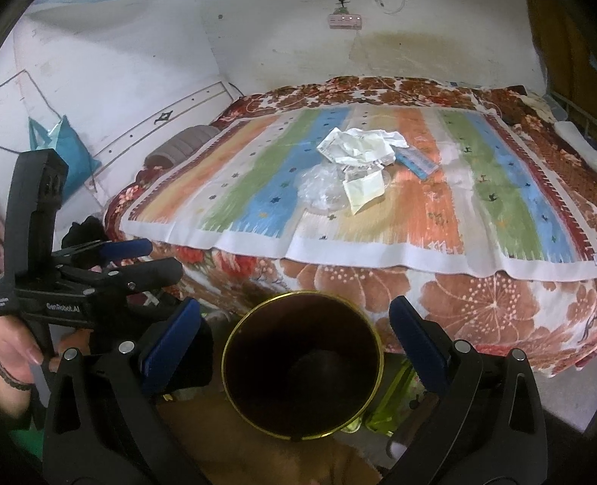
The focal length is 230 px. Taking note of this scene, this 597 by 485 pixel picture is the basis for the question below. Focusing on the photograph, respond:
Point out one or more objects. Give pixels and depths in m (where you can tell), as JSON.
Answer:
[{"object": "clear plastic bag", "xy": [324, 188]}, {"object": "blue packet", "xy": [417, 161], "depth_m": 0.478}, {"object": "folded cream paper", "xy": [364, 188], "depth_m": 0.371}, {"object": "teal bag", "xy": [66, 154]}, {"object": "grey bolster", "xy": [176, 148], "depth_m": 0.945}]

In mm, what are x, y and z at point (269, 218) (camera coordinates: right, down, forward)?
(-58, -49, 462)

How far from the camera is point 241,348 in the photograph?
37.2 centimetres

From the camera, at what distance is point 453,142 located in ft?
1.745

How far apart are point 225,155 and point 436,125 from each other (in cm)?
77.5

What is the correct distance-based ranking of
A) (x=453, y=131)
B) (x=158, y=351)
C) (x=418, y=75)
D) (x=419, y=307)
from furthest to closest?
(x=418, y=75) > (x=453, y=131) > (x=419, y=307) > (x=158, y=351)

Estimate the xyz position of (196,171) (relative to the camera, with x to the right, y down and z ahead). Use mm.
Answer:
(-371, -254, 760)

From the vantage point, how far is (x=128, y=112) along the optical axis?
850mm

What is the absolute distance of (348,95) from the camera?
1014 millimetres

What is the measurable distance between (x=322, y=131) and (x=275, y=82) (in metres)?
0.898

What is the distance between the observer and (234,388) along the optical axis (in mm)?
305

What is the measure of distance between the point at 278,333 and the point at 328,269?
7.27 inches

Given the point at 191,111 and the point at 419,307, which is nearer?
the point at 419,307

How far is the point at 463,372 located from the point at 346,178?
0.364 m

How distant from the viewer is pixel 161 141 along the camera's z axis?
3.443 feet

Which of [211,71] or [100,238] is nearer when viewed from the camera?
[100,238]

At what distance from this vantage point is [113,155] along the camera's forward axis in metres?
0.830

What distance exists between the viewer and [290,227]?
1.396 ft
